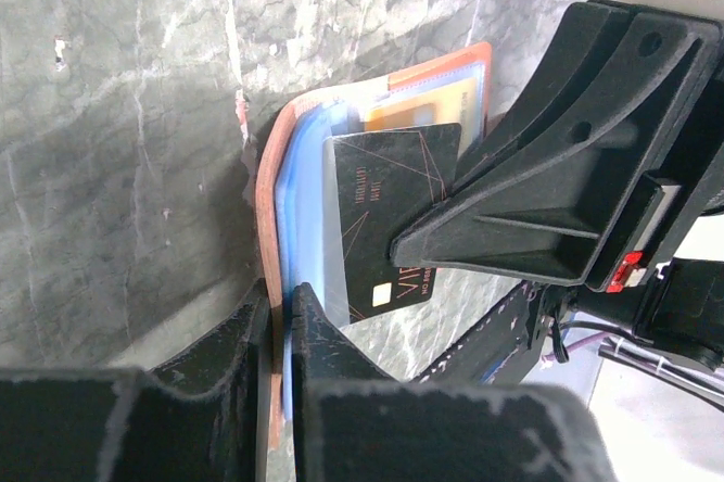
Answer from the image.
Q: How far sideways must you move the gripper to be aligned with the dark credit card?
A: Right 0.038 m.
